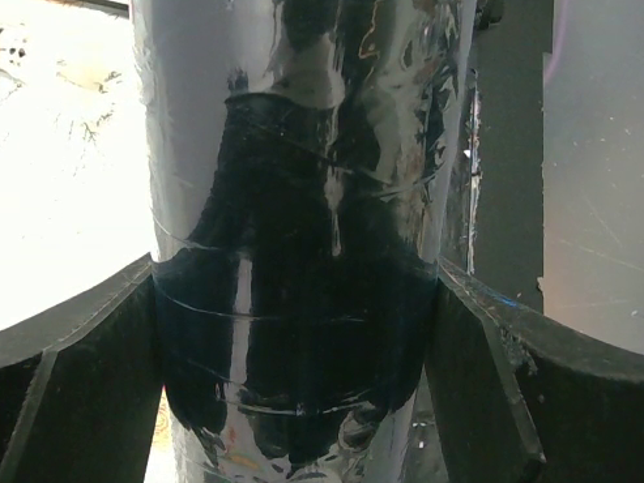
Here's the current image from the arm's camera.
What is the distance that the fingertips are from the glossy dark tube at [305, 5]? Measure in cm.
8.9
